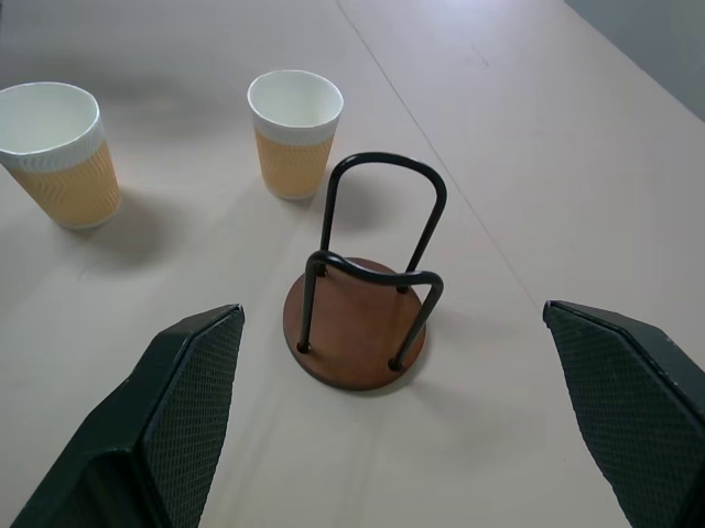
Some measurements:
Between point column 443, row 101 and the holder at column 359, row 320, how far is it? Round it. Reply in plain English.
The holder at column 359, row 320 and point column 443, row 101 sit about 31 cm from each other.
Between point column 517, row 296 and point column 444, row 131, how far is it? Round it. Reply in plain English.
Point column 444, row 131 and point column 517, row 296 sit about 21 cm from each other.
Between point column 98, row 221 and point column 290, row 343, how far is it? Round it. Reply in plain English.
Point column 290, row 343 and point column 98, row 221 sit about 18 cm from each other.
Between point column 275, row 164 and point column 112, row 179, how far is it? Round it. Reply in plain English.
Point column 112, row 179 and point column 275, row 164 sit about 12 cm from each other.
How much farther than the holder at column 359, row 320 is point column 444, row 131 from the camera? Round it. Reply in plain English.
Depth-wise, point column 444, row 131 exceeds the holder at column 359, row 320 by 15 cm.
